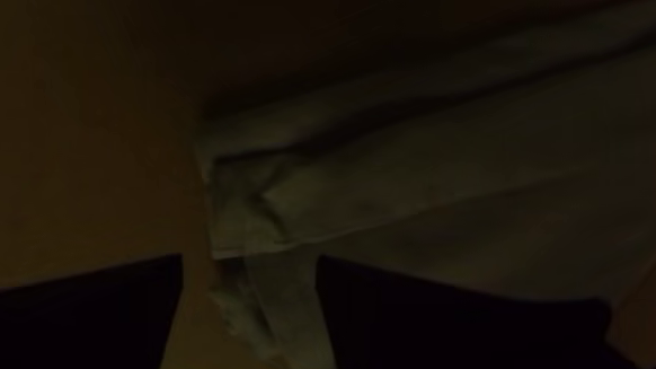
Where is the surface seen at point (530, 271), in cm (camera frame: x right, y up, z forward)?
(11.1, -4.7, 18.6)

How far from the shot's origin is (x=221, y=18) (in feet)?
0.528

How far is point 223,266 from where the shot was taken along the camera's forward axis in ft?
0.538

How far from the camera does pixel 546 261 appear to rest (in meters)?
0.189

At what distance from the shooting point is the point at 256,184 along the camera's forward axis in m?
0.160

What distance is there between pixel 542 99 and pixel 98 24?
230 millimetres

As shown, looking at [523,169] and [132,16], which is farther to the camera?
[523,169]

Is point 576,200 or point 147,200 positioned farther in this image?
point 576,200

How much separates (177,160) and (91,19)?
3.33 inches

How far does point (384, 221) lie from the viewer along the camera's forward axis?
0.561 feet

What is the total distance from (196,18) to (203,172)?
0.071 m

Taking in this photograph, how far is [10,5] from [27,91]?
0.186 ft

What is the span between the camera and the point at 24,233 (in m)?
0.148

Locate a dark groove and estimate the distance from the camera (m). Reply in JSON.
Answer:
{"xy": [409, 105], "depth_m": 0.170}

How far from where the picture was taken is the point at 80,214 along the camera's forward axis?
0.153 m

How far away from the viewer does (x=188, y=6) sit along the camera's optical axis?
0.519 feet

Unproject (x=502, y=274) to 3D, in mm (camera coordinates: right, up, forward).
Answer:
(90, -46, 182)
